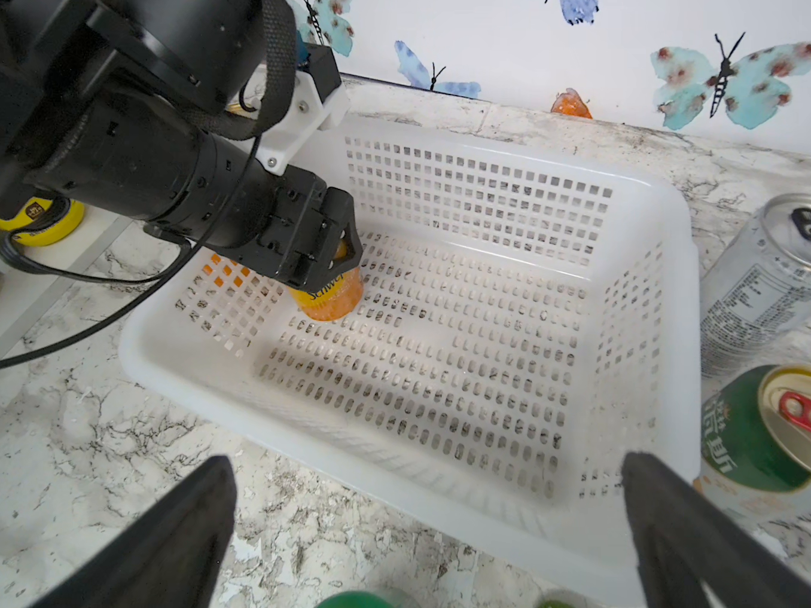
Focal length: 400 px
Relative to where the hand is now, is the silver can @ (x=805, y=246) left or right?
right
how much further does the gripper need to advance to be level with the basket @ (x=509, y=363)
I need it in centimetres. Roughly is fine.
21
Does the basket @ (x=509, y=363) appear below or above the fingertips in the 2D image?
above
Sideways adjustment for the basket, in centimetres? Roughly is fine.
right 8
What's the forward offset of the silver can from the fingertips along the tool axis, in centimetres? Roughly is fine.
14
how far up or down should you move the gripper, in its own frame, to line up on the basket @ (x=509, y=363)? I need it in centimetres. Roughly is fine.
down 14
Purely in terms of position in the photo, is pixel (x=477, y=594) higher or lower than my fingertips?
lower
